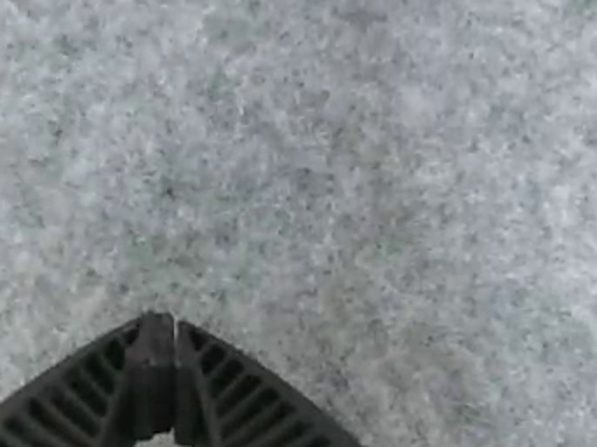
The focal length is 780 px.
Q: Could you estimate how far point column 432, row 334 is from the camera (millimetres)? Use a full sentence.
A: The z-distance from the camera to point column 432, row 334 is 142 millimetres.
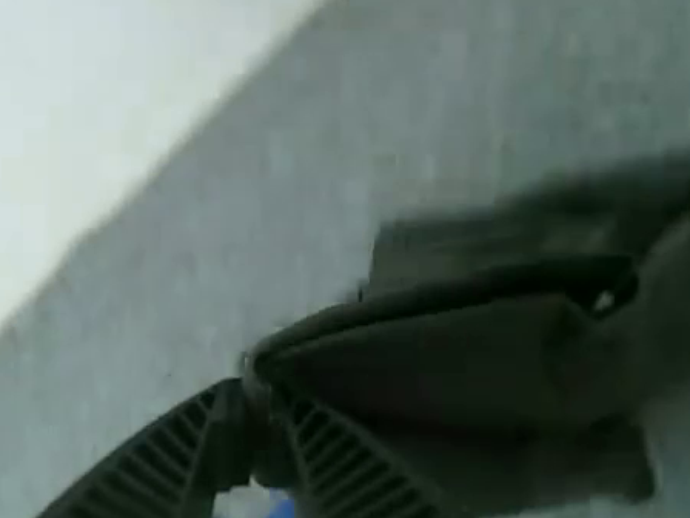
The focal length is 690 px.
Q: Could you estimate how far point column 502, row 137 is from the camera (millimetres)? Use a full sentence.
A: The z-distance from the camera to point column 502, row 137 is 390 millimetres.
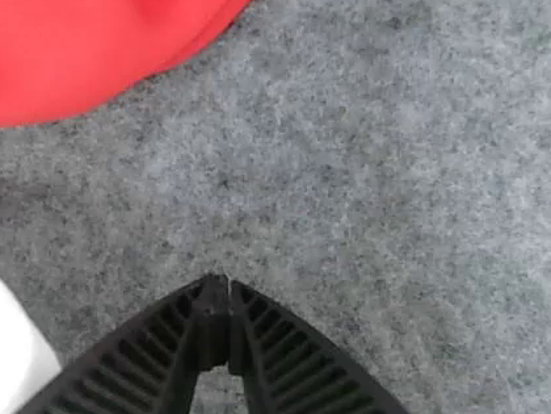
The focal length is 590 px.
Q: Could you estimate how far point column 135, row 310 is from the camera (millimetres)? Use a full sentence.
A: The z-distance from the camera to point column 135, row 310 is 139 millimetres.
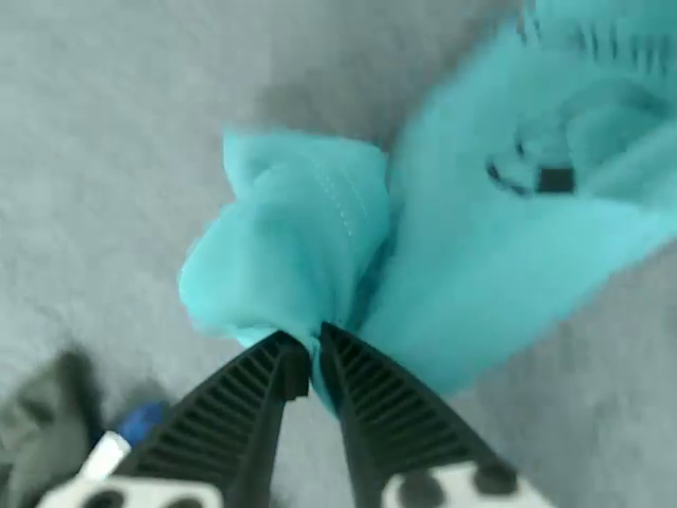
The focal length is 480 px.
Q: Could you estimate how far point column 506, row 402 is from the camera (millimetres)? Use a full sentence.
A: The z-distance from the camera to point column 506, row 402 is 253 millimetres.
